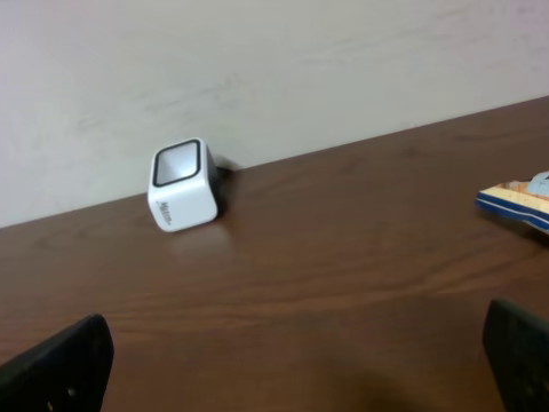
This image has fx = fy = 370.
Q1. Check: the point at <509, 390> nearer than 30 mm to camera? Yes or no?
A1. No.

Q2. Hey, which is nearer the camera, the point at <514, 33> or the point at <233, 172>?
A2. The point at <514, 33>.

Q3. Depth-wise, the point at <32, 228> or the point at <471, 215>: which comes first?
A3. The point at <471, 215>.

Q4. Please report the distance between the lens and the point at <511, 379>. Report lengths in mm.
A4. 83 mm.

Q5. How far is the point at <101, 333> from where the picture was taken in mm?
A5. 94 mm.

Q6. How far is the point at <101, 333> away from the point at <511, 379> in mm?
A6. 99 mm.

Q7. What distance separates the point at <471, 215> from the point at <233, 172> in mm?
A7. 397 mm.

